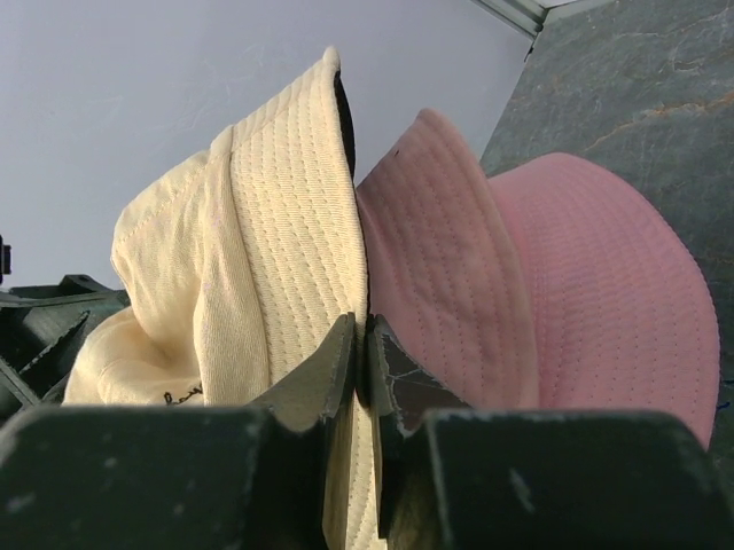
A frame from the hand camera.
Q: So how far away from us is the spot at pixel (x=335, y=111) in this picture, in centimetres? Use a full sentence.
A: The spot at pixel (x=335, y=111) lies at roughly 15.0 cm from the camera.
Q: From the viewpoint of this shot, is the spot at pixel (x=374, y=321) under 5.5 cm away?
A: no
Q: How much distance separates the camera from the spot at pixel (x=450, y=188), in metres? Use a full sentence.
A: Along the camera's viewing axis, the spot at pixel (x=450, y=188) is 0.164 m out.
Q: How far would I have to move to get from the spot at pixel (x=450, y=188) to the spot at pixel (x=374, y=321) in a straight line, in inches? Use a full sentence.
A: The segment joining the spot at pixel (x=450, y=188) and the spot at pixel (x=374, y=321) has a length of 2.4 in.
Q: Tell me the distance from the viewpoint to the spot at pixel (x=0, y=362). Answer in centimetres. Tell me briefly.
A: The spot at pixel (x=0, y=362) sits 24.4 cm from the camera.
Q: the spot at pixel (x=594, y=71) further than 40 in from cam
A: no
